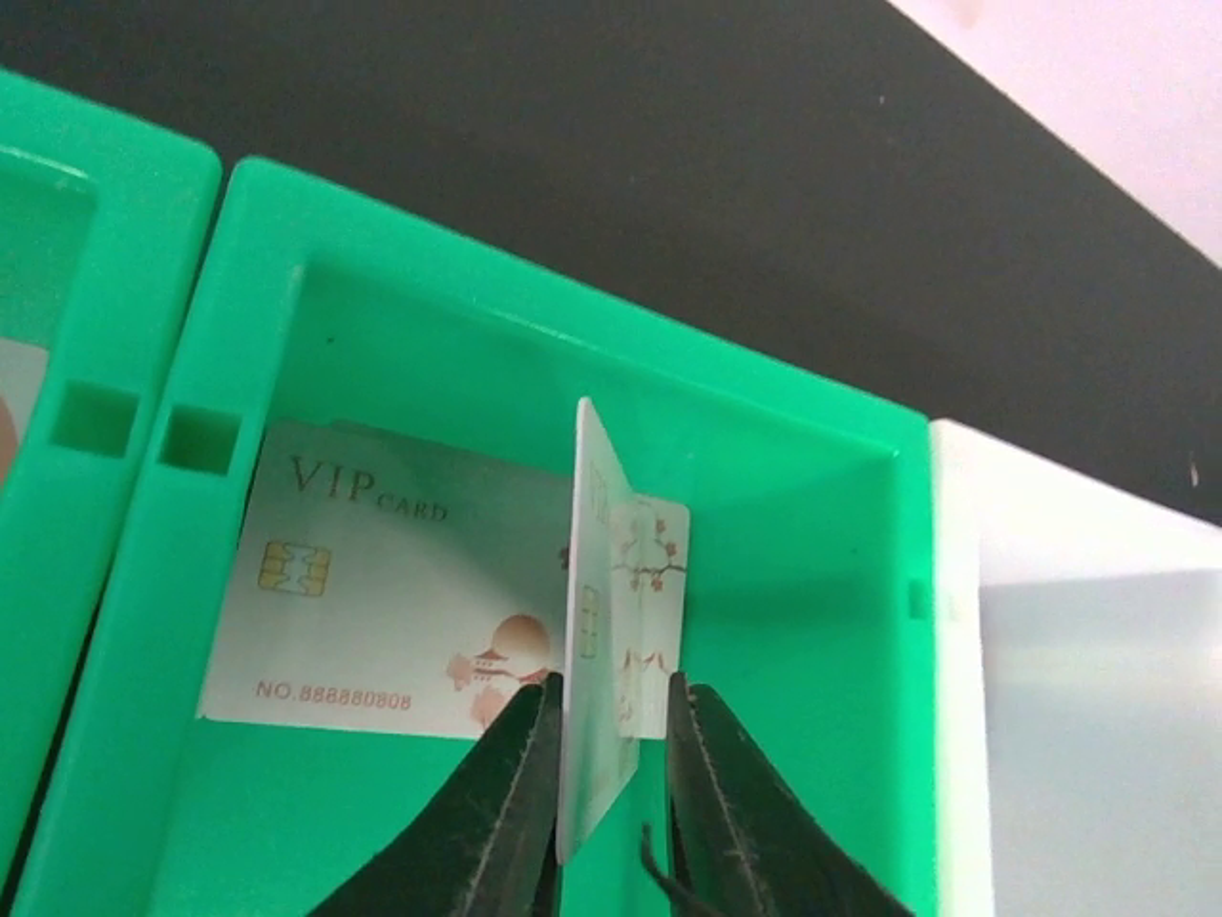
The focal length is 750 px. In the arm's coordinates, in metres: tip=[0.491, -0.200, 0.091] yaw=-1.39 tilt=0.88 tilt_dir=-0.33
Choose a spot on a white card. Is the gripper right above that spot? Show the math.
White card: pixel (592, 644)
Spot straight below the gripper: (595, 721)
Gap right in the picture ≈ -0.001 m
Gap up in the picture ≈ 0.010 m
Picture right, in the arm's axes = (cos(yaw), sin(yaw)) = (cos(-1.39), sin(-1.39)) = (0.180, -0.984)
Picture up, in the arm's axes = (-sin(yaw), cos(yaw)) = (0.984, 0.180)
Move = gap right × picture right + gap up × picture up = -0.001 × (0.180, -0.984) + 0.010 × (0.984, 0.180) = (0.010, 0.003) m
Goal = tip + move = (0.491, -0.200) + (0.010, 0.003) = (0.501, -0.197) m
Length of the move = √(0.010² + 0.003²) = 0.010 m
Lined up (within 0.02 m)? 0.010 < 0.02, so yes
